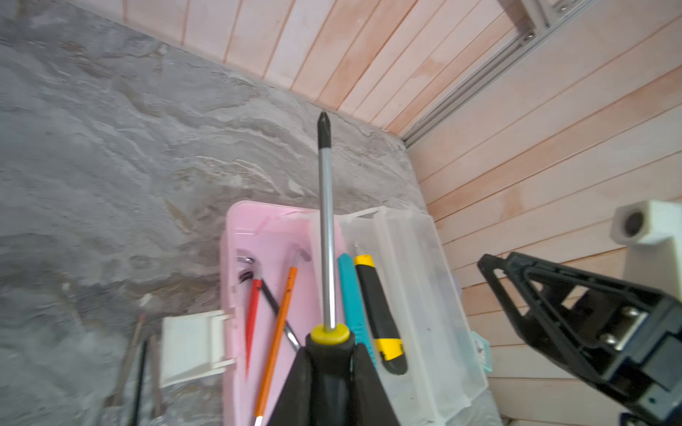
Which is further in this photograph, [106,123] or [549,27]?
[549,27]

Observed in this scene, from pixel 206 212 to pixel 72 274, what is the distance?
0.440 feet

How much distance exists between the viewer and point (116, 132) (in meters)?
0.290

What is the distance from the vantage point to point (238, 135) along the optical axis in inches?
15.69

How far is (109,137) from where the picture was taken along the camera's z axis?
0.283 metres

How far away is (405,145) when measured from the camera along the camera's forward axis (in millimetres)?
816

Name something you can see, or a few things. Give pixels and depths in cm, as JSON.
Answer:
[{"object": "screwdriver", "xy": [326, 236], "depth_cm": 9.0}]

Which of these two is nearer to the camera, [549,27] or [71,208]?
[71,208]

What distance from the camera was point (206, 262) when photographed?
294 mm

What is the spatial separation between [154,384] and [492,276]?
34.0cm

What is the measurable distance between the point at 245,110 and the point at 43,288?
33.3cm

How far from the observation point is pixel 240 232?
0.326 metres

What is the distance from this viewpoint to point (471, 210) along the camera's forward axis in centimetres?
67.5

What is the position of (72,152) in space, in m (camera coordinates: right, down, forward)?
(-0.290, -0.061, 0.255)

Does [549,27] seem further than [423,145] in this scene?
No

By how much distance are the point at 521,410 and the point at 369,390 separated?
0.738m

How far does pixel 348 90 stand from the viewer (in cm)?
61.0

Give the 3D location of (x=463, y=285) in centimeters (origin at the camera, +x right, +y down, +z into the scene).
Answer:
(32.9, 18.5, 67.4)
